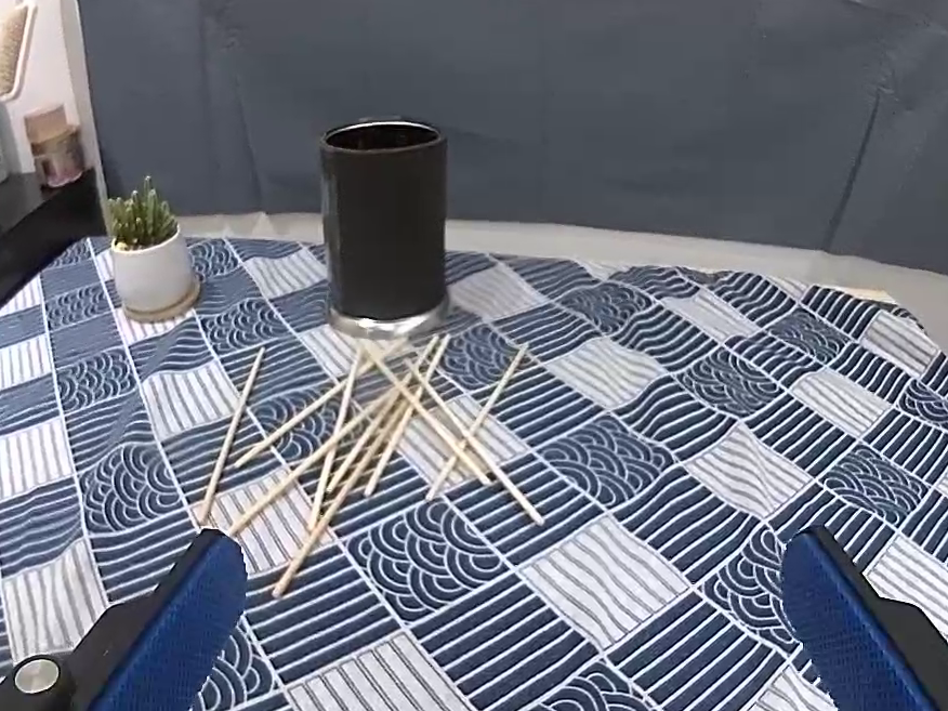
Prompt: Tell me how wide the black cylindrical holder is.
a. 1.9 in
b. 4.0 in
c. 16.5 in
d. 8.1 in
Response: b

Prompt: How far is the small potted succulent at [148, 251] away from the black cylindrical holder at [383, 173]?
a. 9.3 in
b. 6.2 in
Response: a

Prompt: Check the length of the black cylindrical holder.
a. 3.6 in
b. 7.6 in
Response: b

